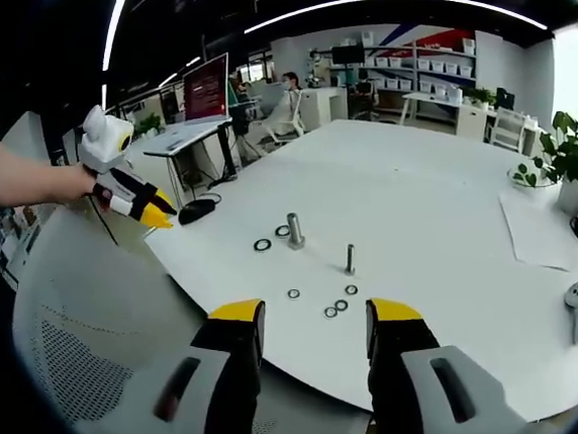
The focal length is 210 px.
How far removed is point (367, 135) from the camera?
0.828 metres

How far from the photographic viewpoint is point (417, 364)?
0.049 meters

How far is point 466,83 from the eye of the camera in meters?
3.137

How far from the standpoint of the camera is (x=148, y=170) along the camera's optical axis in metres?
1.609

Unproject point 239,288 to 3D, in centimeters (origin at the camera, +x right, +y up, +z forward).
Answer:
(-8.1, -11.7, 32.6)

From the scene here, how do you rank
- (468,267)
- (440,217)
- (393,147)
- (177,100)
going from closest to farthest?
(468,267), (440,217), (393,147), (177,100)

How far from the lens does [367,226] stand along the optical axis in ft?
1.289

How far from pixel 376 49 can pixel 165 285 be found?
22.040 ft

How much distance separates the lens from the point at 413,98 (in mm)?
2460

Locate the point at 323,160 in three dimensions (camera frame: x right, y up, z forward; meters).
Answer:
(0.113, 0.184, 0.664)

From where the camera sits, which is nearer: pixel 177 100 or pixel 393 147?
pixel 393 147

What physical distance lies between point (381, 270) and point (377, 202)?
18.9 cm

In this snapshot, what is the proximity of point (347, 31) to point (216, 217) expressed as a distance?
6.438 meters

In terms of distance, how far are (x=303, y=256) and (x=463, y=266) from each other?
0.284 metres

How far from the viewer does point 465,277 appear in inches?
9.54

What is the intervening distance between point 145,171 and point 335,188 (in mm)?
1832

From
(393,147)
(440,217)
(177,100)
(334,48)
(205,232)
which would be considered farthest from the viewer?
(177,100)

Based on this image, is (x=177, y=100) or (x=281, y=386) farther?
(x=177, y=100)

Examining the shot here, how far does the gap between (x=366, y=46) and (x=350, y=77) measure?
69.81 inches

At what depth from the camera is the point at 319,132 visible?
95.0 cm

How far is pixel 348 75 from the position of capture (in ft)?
12.333

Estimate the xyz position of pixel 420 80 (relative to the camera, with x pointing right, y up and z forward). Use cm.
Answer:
(350.0, 365.3, 397.8)

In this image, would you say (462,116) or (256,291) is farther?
(462,116)
